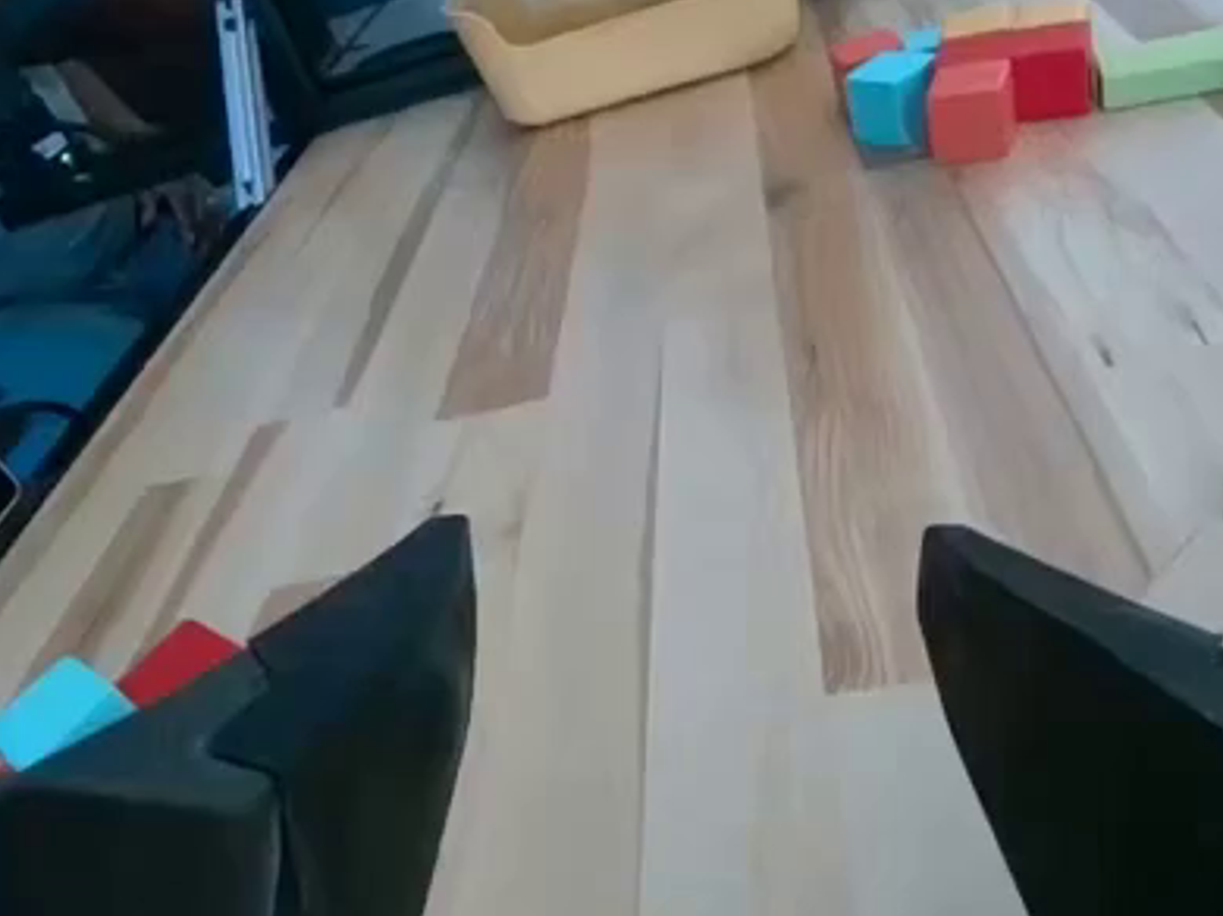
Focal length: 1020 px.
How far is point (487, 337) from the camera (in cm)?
43.0
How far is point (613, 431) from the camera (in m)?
0.349
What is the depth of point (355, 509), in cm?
35.8
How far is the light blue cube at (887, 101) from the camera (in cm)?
45.6
